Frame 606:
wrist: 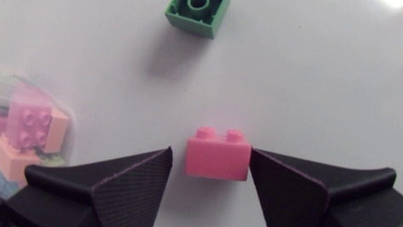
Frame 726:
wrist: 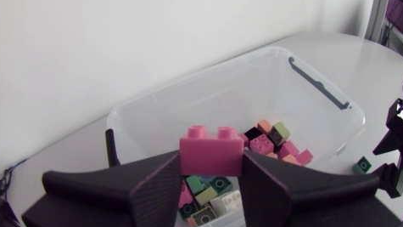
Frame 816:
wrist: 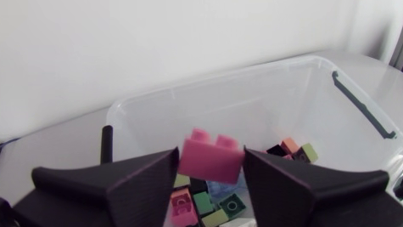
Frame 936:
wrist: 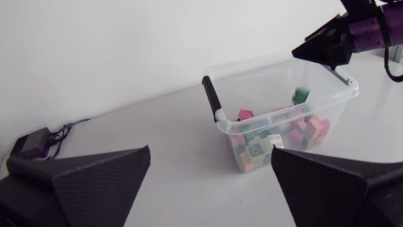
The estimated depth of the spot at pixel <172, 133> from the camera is 21.0 inches.
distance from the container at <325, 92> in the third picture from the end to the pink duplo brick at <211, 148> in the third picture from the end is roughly 8.4 inches
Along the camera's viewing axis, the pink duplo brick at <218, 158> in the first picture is 3.6 inches out.
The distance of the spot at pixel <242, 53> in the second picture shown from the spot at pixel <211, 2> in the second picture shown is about 8.7 inches.
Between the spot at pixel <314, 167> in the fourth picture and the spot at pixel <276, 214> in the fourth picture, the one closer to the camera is the spot at pixel <314, 167> in the fourth picture.
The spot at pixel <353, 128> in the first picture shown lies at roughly 4.4 inches from the camera.
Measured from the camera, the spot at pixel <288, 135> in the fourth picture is 13.0 inches away.
